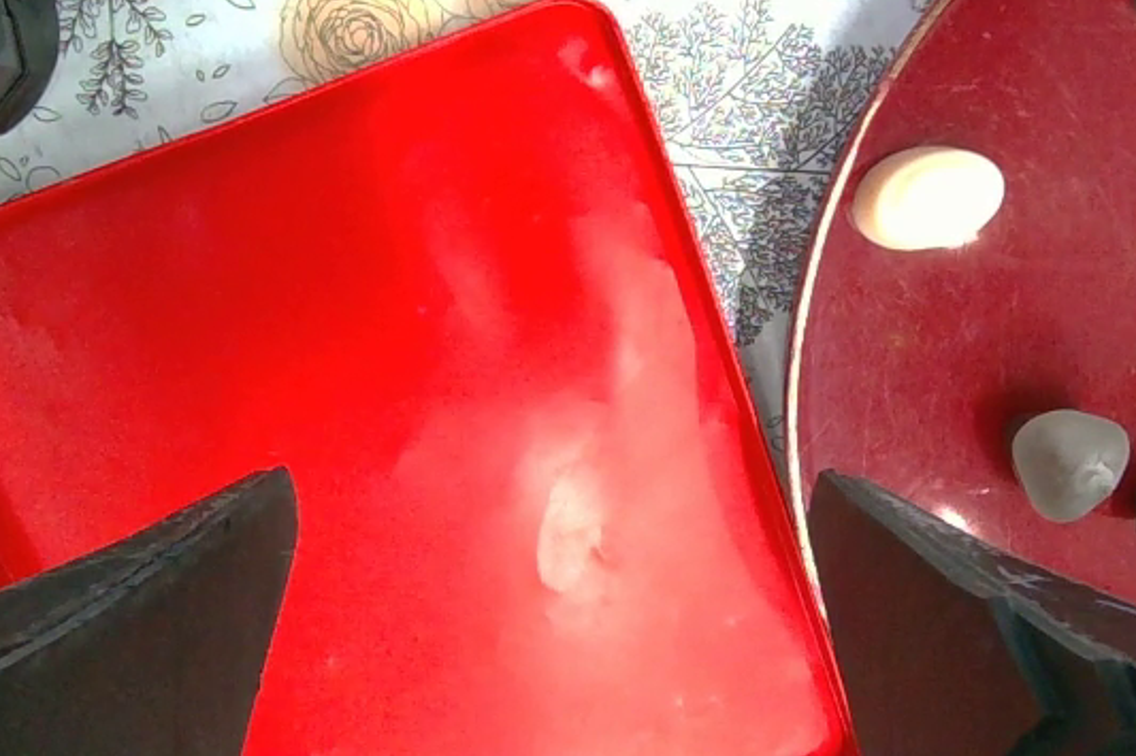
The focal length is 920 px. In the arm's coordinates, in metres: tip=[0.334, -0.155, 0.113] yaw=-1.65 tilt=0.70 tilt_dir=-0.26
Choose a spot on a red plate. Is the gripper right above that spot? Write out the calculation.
Red plate: pixel (371, 292)
Spot straight below the gripper: (502, 383)
Offset right in the image ≈ -0.033 m
Offset up in the image ≈ 0.025 m
Image right, in the arm's axes = (cos(yaw), sin(yaw)) = (cos(-1.65), sin(-1.65)) = (-0.079, -0.997)
Image up, in the arm's axes = (-sin(yaw), cos(yaw)) = (0.997, -0.079)
Move = offset right · image right + offset up · image up = -0.033 · (-0.079, -0.997) + 0.025 · (0.997, -0.079) = (0.028, 0.031) m
Target = tip + move = (0.334, -0.155) + (0.028, 0.031) = (0.362, -0.124) m
Distance to move = √(0.028² + 0.031²) = 0.042 m
Lined up (within 0.02 m)? 0.042 ≥ 0.02, so no
